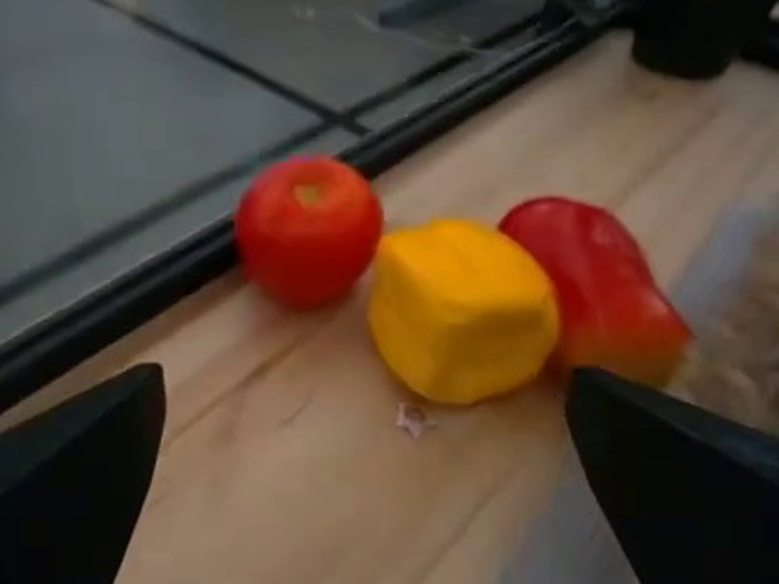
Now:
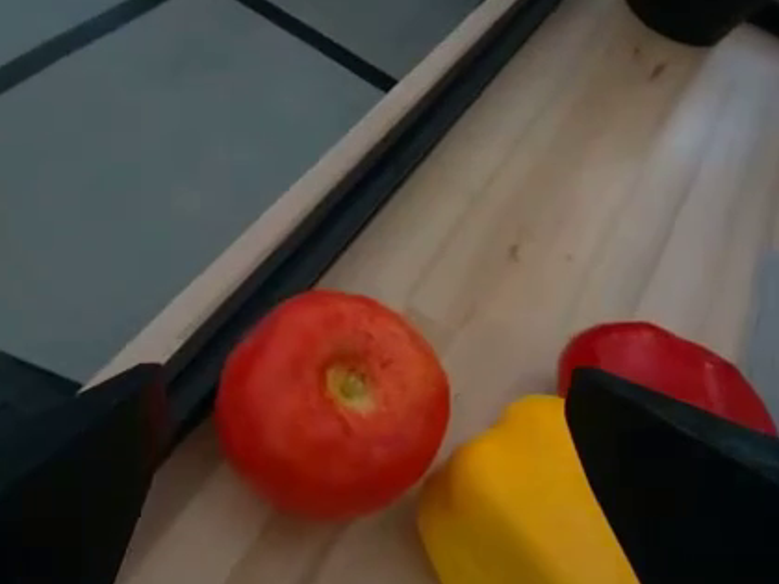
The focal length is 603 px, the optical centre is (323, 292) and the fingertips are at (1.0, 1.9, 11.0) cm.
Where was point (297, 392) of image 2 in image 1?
[277, 197]
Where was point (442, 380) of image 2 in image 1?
[373, 197]
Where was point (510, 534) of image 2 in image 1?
[404, 271]
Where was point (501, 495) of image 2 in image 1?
[402, 253]
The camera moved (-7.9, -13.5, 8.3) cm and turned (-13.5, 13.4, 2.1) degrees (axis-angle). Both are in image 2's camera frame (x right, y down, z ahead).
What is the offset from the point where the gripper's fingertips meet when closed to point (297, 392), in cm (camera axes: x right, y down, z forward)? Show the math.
Same point in image 1: (277, 197)
Lens distortion: small
Without the rotation = (277, 197) rotated by (13.5, -13.4, -2.1) degrees = (114, 38)
Disparity in y = 38 - 392 = -354 px
Pixels from centre = 38 - 292 = -254 px
Depth = (focal length × move down - pixels from centre × move ahead) / disparity = (603 × (-13.5) - (-254) × 8.3) / (-354) = (-8140.5 - (-2108.2)) / (-354) = -6032.3 / (-354) = 17.0 cm
Right of the camera = (x - centre x) × depth / focal length = (297 - 323) × 17.0 / 603 = -0.7 cm
Down from the camera = (y - centre y) × depth / focal length = (392 - 292) × 17.0 / 603 = 2.8 cm
Offset = (right, down, depth) - fingertips = (-0.7, 2.8, 17.0) - (1.0, 1.9, 11.0) = (-1.7, 0.9, 6.0) cm
Is that point where the fingertips would close? no
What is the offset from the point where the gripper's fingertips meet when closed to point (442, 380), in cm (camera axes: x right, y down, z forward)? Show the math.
Same point in image 1: (373, 197)
Lens distortion: small
Without the rotation = (373, 197) rotated by (13.5, -13.4, -2.1) degrees = (222, 41)
Disparity in y = 41 - 380 = -339 px
Pixels from centre = 41 - 292 = -251 px
Depth = (focal length × move down - pixels from centre × move ahead) / disparity = (603 × (-13.5) - (-251) × 8.3) / (-339) = (-8140.5 - (-2083.3)) / (-339) = -6057.2 / (-339) = 17.9 cm
Right of the camera = (x - centre x) × depth / focal length = (442 - 323) × 17.9 / 603 = 3.5 cm
Down from the camera = (y - centre y) × depth / focal length = (380 - 292) × 17.9 / 603 = 2.6 cm
Offset = (right, down, depth) - fingertips = (3.5, 2.6, 17.9) - (1.0, 1.9, 11.0) = (2.5, 0.7, 6.9) cm
Is that point where the fingertips would close? no
